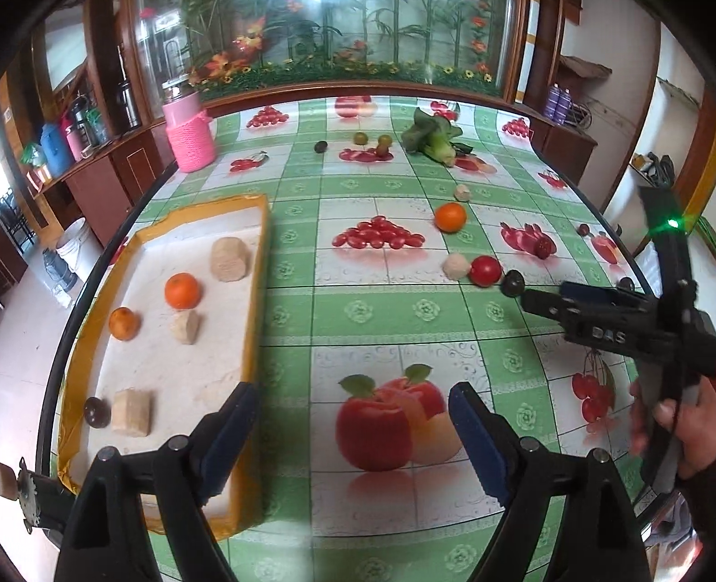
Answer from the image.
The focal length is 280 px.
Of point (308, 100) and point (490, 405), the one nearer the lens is point (490, 405).
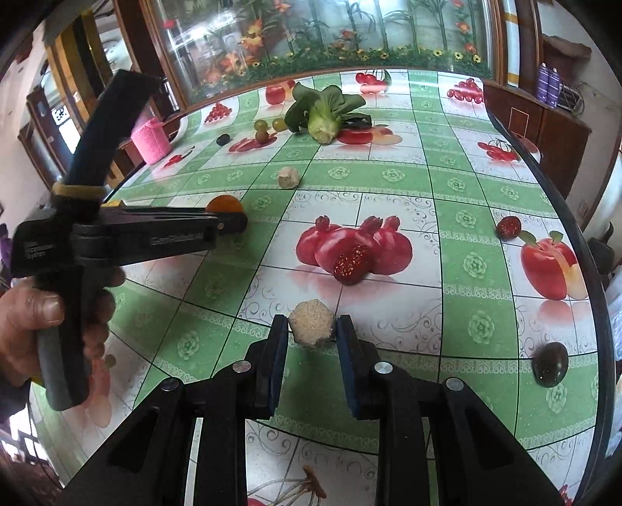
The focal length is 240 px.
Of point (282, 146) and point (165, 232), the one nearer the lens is point (165, 232).
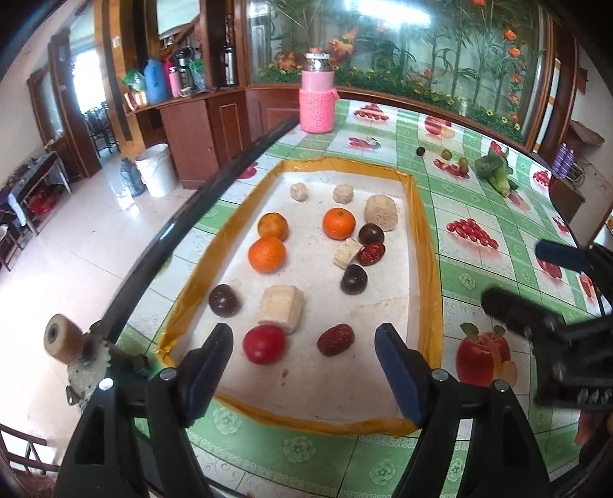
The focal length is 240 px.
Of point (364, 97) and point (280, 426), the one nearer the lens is point (280, 426).
